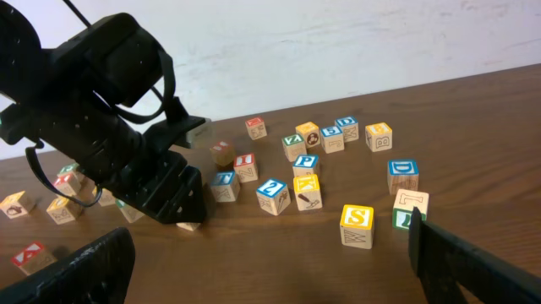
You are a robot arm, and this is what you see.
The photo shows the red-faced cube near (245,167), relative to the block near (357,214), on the left.
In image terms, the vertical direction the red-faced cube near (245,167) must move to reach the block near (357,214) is down.
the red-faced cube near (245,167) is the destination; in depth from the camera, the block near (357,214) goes farther
